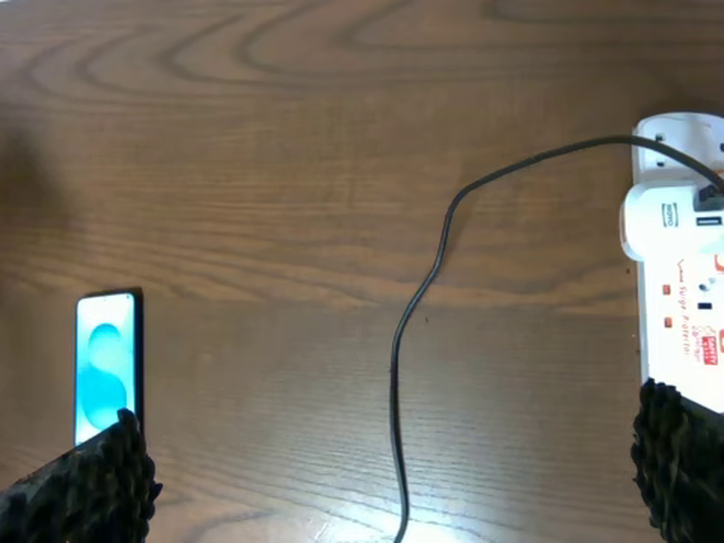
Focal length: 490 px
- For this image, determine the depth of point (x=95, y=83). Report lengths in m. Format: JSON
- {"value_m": 0.534}
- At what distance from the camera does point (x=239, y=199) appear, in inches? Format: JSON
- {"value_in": 18.2}
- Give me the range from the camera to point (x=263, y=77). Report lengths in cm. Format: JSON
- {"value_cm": 47.0}
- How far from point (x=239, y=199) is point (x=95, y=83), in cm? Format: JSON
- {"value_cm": 23.3}
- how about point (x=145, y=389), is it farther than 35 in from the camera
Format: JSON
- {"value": false}
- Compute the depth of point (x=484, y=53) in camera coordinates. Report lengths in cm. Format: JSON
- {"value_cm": 40.7}
